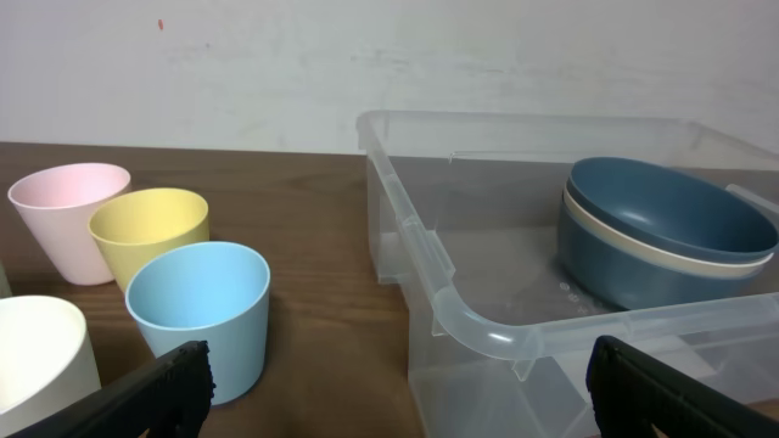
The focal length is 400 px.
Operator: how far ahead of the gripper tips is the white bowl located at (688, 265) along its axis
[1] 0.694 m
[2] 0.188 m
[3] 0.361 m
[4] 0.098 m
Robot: [2] 0.188 m
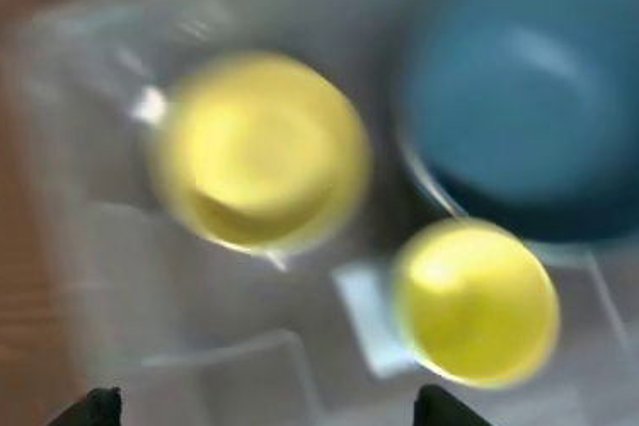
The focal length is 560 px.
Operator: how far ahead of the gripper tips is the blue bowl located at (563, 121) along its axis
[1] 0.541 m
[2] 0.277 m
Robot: [2] 0.277 m
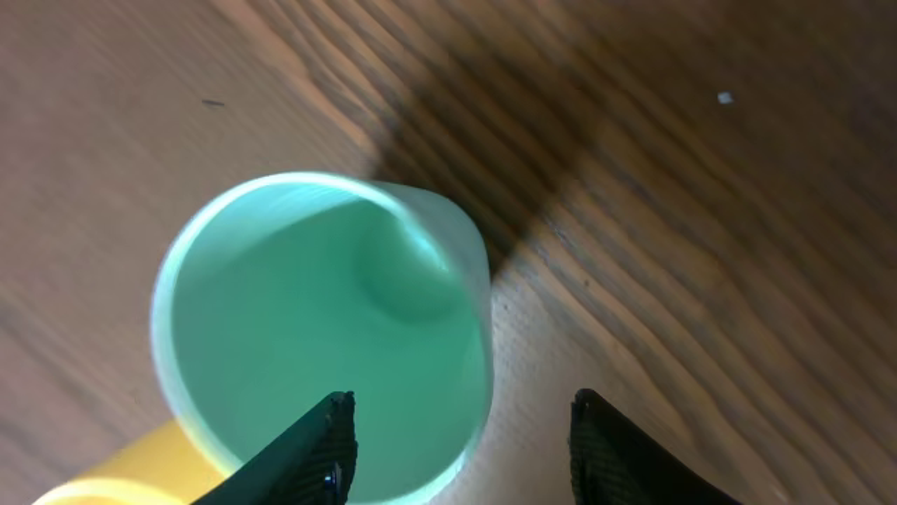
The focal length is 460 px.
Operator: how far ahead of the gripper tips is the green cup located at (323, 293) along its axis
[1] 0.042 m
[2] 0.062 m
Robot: [2] 0.062 m
